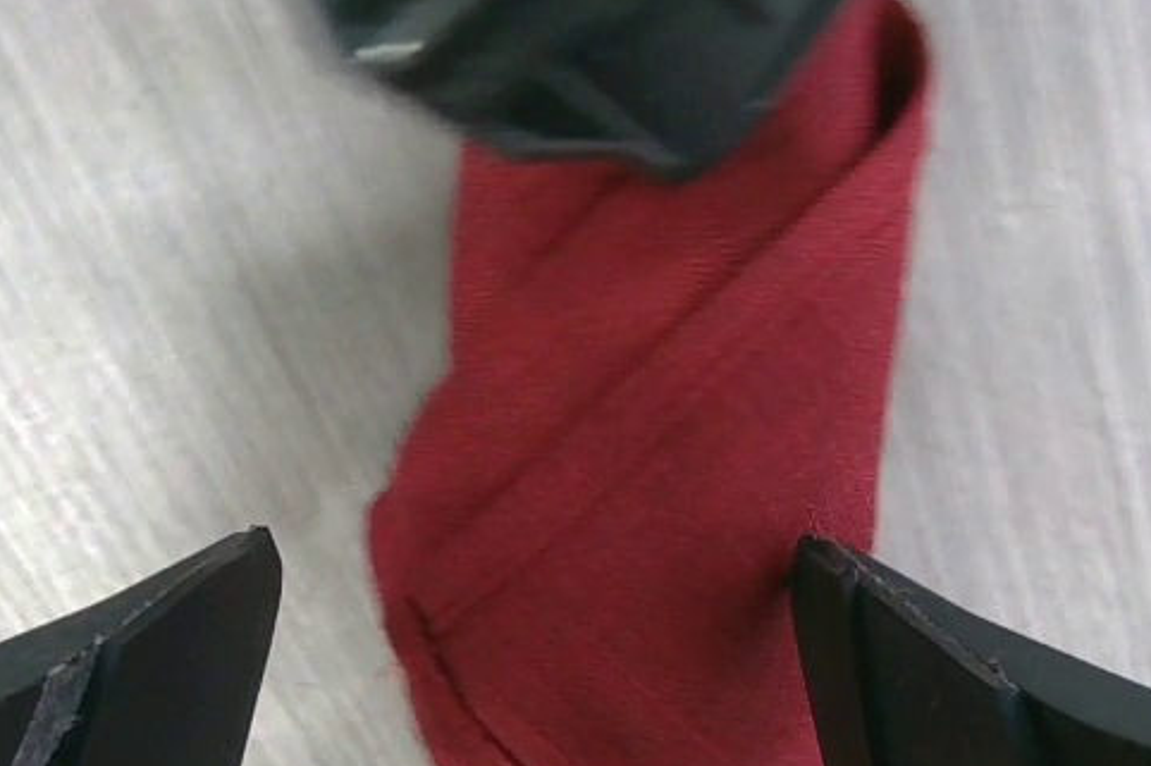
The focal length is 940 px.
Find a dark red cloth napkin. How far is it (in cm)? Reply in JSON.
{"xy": [657, 404], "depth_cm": 14.0}
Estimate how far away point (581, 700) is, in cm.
15.1
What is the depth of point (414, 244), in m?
0.163
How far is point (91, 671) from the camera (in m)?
0.092
